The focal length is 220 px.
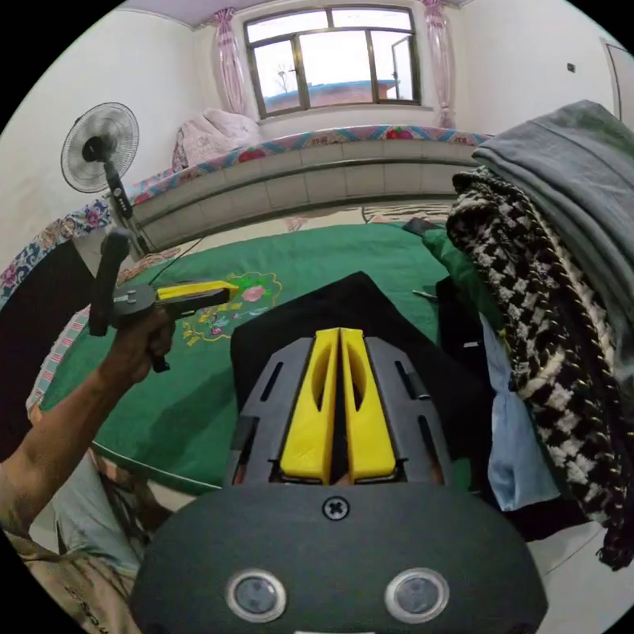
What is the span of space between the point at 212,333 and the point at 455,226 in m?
0.539

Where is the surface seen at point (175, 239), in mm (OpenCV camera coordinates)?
(-1100, -609, 1521)

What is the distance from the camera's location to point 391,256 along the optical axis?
617mm

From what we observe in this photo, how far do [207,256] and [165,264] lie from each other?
280 millimetres

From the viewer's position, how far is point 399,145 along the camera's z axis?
1.075 m

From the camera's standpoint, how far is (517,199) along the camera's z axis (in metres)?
0.167

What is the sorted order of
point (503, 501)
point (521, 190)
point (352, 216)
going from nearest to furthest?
point (503, 501) → point (521, 190) → point (352, 216)

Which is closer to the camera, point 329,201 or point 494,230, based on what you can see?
point 494,230

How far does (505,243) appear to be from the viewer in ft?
0.607

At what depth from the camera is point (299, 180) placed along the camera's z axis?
127.9 centimetres

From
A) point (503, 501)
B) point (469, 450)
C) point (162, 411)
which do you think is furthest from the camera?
point (162, 411)

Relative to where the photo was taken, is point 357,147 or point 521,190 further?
point 357,147

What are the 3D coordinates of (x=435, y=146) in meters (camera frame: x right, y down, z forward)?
(0.684, -1.072, 1.042)

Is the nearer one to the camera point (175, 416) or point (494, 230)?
point (494, 230)

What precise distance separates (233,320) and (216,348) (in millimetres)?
88

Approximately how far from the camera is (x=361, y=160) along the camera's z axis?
3.834ft

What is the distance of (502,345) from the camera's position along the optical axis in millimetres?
213

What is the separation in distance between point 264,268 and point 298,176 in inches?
35.98

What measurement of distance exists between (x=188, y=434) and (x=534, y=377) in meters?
0.483

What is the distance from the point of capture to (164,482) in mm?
277

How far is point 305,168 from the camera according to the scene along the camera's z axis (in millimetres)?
1225

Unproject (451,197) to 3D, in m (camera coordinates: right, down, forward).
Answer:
(0.860, -0.814, 1.212)

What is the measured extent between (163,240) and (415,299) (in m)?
1.857
